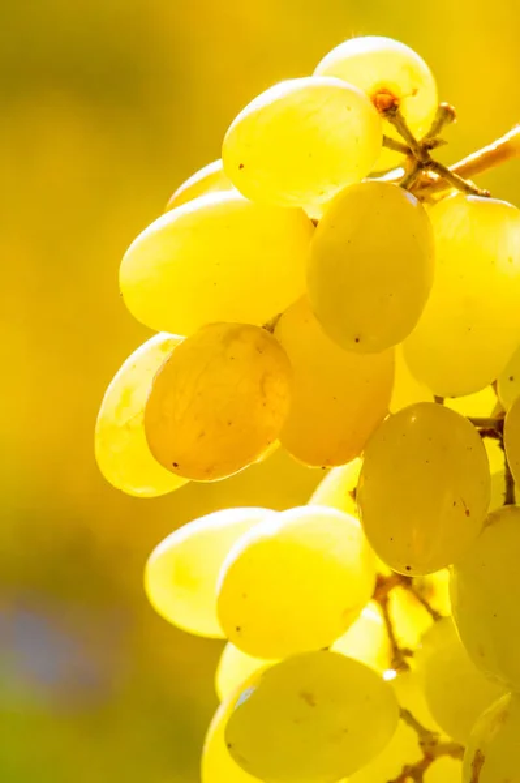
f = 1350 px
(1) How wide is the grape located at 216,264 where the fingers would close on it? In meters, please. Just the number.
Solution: 0.017
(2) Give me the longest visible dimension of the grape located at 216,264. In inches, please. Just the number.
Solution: 1.0
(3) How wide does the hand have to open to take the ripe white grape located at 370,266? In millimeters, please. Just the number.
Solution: 15
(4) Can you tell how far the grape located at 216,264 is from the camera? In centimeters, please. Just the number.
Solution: 17.7
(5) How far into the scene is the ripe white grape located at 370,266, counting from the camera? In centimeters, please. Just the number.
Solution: 16.2
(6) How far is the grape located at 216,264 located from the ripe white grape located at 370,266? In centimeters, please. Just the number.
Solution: 2.4
